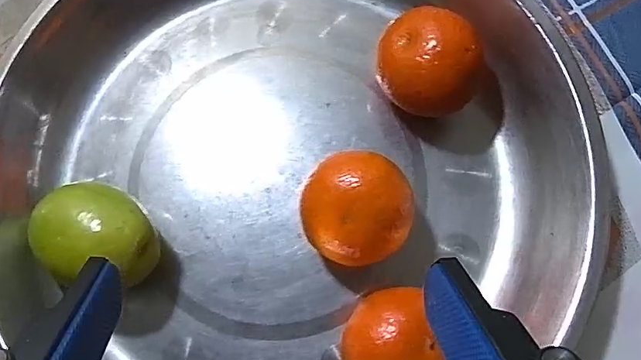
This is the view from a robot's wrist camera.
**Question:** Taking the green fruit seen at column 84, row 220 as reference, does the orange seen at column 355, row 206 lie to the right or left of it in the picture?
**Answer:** Right.

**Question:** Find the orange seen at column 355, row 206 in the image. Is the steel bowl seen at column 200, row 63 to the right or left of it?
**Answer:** Left.

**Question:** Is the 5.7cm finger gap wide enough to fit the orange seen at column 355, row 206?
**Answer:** Yes.

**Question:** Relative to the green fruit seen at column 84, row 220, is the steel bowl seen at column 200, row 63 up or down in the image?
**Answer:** Up.

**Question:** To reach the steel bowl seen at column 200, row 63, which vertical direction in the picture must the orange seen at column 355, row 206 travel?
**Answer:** Up.

